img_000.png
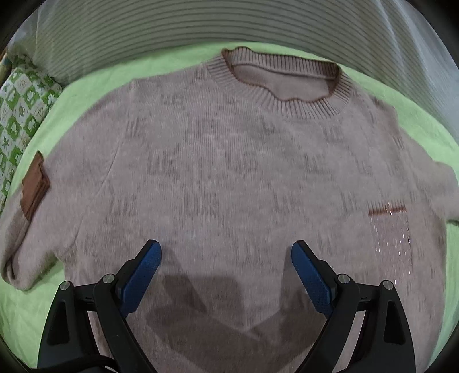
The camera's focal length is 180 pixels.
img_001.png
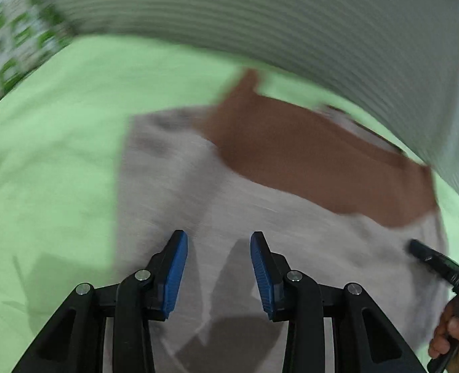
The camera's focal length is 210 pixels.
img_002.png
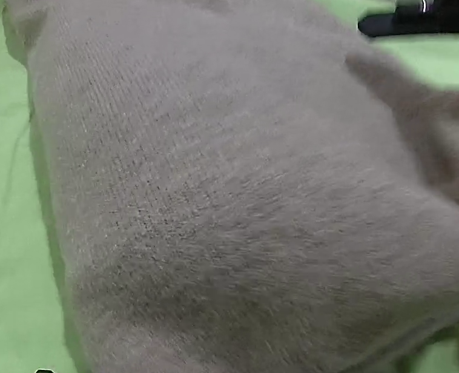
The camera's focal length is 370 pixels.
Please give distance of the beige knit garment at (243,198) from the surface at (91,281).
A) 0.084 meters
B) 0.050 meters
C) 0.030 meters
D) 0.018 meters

B

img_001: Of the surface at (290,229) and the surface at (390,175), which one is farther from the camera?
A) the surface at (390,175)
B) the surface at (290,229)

A

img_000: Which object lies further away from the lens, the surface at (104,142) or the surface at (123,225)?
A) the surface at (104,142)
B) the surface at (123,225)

A

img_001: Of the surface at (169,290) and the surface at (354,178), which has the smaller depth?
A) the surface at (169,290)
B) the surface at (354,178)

A

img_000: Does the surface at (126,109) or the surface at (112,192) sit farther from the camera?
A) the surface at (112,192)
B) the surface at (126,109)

B

